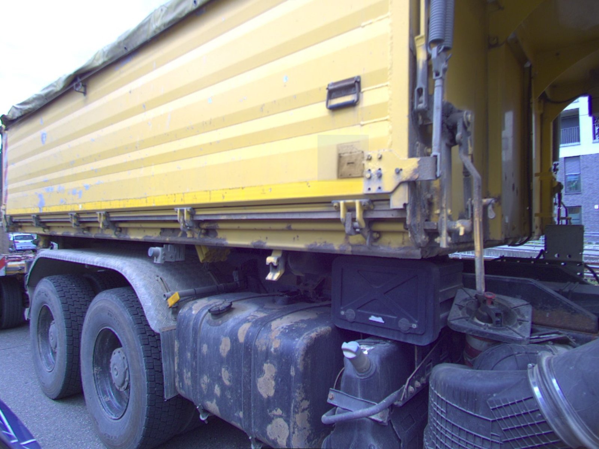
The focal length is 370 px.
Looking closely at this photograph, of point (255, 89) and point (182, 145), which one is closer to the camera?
point (255, 89)

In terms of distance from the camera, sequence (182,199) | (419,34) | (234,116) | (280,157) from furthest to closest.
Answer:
(182,199)
(280,157)
(234,116)
(419,34)

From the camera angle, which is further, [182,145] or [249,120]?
[182,145]

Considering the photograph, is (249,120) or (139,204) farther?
(139,204)

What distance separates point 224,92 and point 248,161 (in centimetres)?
44

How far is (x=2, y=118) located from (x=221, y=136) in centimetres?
345

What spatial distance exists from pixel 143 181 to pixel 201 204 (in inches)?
22.0

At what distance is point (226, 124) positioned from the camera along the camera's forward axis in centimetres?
187

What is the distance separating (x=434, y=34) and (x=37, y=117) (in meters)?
3.47

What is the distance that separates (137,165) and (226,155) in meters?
0.48

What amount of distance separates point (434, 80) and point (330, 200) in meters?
0.57

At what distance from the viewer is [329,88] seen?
1.30 meters

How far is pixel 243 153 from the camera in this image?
1.86 meters

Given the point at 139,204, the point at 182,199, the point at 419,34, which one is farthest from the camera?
the point at 139,204

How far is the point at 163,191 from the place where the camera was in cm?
208

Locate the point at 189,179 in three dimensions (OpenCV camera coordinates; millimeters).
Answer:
(-570, -230, 1920)

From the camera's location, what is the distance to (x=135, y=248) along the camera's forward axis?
9.94 feet

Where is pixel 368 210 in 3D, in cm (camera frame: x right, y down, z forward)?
(24, -5, 129)

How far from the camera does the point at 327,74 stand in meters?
1.31

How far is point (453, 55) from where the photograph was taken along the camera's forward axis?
40.2 inches

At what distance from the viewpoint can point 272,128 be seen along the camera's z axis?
1.49 meters

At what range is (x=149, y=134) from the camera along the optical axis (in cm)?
172

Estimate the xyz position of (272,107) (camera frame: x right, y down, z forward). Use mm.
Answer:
(-131, -546, 1788)
